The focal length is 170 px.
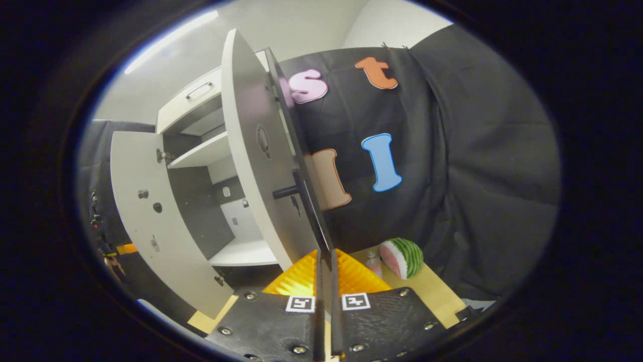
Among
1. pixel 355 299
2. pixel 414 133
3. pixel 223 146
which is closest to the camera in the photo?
pixel 355 299

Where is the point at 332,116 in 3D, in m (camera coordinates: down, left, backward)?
(-0.372, -0.043, -0.721)

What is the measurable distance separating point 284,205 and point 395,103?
31.83 inches

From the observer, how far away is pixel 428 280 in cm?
46.0

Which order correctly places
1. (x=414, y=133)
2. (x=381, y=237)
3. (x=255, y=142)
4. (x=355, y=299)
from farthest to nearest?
(x=381, y=237)
(x=414, y=133)
(x=255, y=142)
(x=355, y=299)

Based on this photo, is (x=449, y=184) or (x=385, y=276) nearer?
(x=385, y=276)

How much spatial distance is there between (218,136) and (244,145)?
0.407 metres

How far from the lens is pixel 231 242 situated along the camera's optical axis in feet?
2.244

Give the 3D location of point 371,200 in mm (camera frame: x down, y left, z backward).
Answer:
(91, -250, -802)

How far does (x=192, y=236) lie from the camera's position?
0.445 metres

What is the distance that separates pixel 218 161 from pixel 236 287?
0.702 metres

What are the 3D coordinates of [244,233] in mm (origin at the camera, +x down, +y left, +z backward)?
(295, 418, -757)

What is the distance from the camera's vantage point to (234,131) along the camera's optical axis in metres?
0.124

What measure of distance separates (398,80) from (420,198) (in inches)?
29.40

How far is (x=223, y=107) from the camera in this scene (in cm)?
11.9

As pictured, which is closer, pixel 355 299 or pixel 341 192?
pixel 355 299

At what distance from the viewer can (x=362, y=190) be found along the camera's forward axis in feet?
2.603

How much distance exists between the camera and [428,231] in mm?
813

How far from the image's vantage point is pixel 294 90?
2.311 feet

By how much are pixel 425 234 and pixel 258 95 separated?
1090mm

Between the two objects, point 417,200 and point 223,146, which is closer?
point 223,146

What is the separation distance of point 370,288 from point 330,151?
0.728 meters

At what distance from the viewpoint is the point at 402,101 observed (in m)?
0.661
